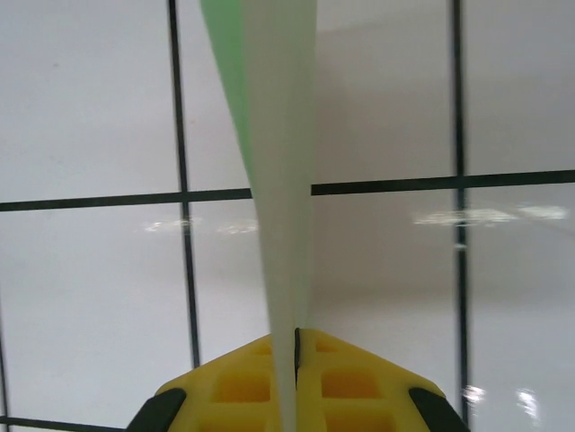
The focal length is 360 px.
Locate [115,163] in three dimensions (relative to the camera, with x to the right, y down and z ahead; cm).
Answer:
(-7.0, -2.3, 14.4)

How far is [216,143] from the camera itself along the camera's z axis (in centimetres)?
13.4

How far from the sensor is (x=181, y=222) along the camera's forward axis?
139mm

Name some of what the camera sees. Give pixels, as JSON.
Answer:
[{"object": "folded paper", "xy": [274, 181]}]

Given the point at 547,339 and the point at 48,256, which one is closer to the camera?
the point at 547,339

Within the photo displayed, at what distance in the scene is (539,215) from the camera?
0.369 ft

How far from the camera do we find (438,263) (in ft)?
0.39

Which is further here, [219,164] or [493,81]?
[219,164]

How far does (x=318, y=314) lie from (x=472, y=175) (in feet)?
0.23

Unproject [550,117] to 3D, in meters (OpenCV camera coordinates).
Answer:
(0.082, -0.032, 0.110)

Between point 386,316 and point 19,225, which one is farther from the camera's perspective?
point 19,225

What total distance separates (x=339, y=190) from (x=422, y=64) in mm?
50

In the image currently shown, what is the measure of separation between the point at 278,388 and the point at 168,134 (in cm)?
10.8

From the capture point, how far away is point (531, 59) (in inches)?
4.32

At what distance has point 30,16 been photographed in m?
0.15

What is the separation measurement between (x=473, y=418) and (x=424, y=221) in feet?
0.23

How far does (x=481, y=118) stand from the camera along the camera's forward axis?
114 mm

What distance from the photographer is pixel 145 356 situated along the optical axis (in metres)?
0.15
